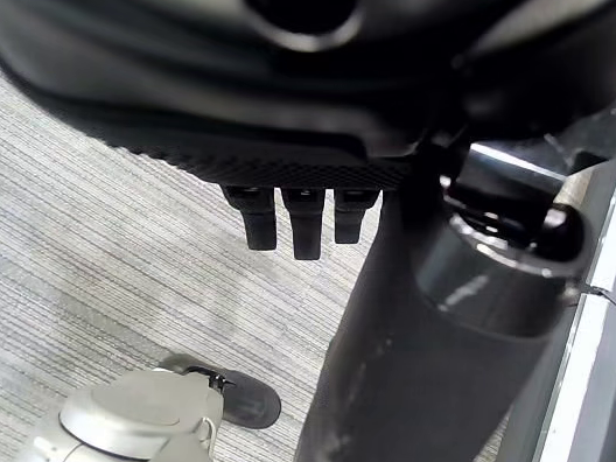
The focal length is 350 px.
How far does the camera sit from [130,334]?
0.524 metres

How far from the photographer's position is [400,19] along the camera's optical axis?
0.149ft

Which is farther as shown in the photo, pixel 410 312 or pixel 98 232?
pixel 98 232

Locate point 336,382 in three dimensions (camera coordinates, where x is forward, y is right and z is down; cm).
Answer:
(8.0, 0.7, 3.5)

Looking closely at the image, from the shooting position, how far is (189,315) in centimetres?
54.6

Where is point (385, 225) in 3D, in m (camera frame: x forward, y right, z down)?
(0.073, 0.016, -0.001)

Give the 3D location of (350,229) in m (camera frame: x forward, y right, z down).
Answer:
(0.191, 0.024, -0.001)

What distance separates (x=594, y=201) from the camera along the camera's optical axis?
66.7cm

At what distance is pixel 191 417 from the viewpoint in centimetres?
26.4

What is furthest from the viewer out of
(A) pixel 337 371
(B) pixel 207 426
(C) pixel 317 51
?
(B) pixel 207 426

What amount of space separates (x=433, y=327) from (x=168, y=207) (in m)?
0.563

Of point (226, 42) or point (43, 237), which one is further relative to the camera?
point (43, 237)

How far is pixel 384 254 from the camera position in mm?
70

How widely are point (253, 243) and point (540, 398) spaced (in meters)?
0.582

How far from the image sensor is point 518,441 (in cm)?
51.1

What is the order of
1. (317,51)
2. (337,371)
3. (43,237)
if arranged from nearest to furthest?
(317,51), (337,371), (43,237)

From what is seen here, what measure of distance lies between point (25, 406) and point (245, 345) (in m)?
0.280

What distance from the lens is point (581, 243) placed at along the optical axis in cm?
5.6

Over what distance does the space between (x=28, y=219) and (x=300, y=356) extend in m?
0.425

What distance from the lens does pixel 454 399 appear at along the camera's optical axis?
6.2cm

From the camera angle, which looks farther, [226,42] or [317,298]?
[317,298]

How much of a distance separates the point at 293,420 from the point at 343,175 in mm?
561

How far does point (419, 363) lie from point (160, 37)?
6.5cm
